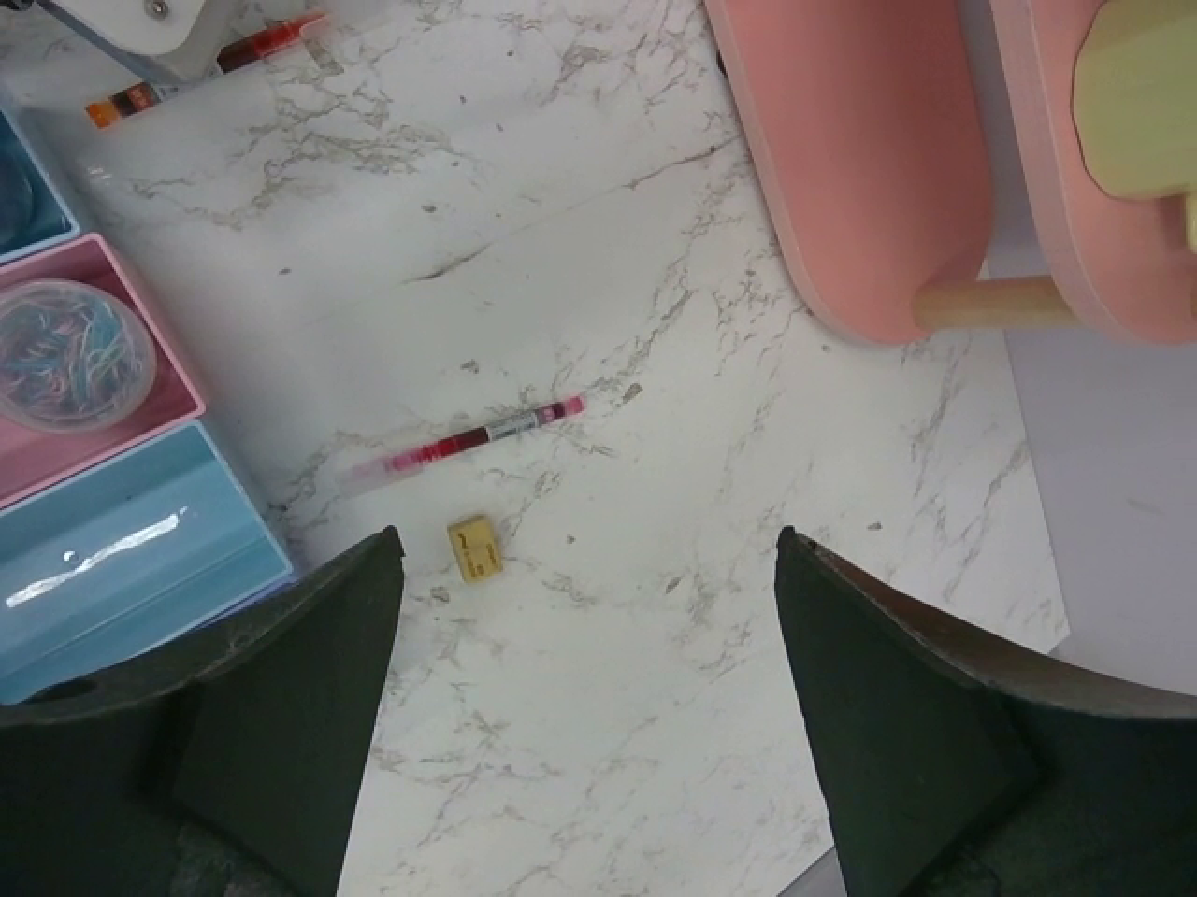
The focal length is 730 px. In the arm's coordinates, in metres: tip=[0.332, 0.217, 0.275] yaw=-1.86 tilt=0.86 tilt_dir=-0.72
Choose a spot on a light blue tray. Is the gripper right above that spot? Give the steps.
Light blue tray: at (139, 550)
Where the gripper would land: (371, 442)
Gap right in the image ≈ -0.108 m
Gap up in the image ≈ -0.046 m
Image right, in the arm's axes = (cos(yaw), sin(yaw)) = (cos(-1.86), sin(-1.86)) = (-0.285, -0.958)
Image up, in the arm's axes = (-sin(yaw), cos(yaw)) = (0.958, -0.285)
Move = gap right · image right + gap up · image up = -0.108 · (-0.285, -0.958) + (-0.046) · (0.958, -0.285) = (-0.013, 0.117) m
Goal = tip + move = (0.332, 0.217) + (-0.013, 0.117) = (0.319, 0.334) m
Distance to move = √((-0.013)² + 0.117²) = 0.118 m
Lined up (within 0.02 m)? 0.118 ≥ 0.02, so no
